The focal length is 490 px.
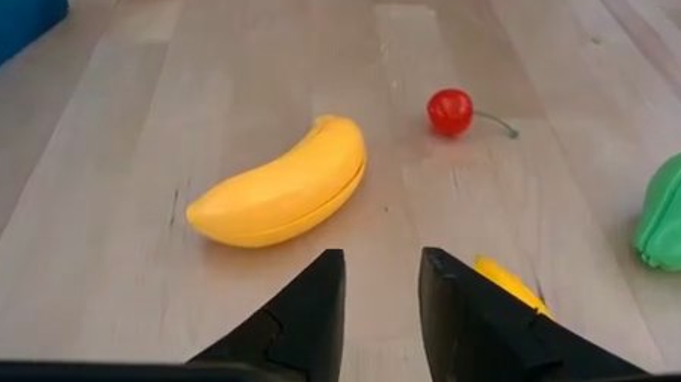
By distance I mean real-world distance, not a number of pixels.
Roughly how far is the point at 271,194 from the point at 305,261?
3.6 centimetres

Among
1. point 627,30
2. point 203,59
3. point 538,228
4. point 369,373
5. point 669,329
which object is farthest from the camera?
point 627,30

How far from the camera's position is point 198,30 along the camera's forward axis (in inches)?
13.08

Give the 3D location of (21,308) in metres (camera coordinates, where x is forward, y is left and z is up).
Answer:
(0.193, 0.128, -0.047)

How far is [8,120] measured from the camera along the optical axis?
0.863 ft

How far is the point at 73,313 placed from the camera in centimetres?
19.3

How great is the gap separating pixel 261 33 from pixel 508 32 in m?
0.177

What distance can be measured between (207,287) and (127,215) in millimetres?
57

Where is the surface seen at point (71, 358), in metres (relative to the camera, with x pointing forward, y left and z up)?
(0.181, 0.101, -0.063)

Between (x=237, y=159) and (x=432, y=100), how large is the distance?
110 millimetres

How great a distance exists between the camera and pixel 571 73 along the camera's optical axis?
1.074ft

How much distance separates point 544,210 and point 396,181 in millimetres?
75

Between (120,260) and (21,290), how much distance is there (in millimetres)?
39

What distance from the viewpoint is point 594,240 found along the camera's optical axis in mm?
236

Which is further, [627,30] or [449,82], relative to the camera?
[627,30]

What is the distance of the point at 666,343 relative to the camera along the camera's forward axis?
0.666 feet

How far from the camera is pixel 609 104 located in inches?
12.10

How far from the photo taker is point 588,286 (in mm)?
219

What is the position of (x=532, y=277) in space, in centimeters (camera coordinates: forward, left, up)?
(22.0, -8.6, -3.8)

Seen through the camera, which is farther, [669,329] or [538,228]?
[538,228]

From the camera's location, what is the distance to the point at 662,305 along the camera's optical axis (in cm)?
21.4

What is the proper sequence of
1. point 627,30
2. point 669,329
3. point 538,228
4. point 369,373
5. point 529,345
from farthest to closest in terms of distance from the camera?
point 627,30 → point 538,228 → point 669,329 → point 369,373 → point 529,345
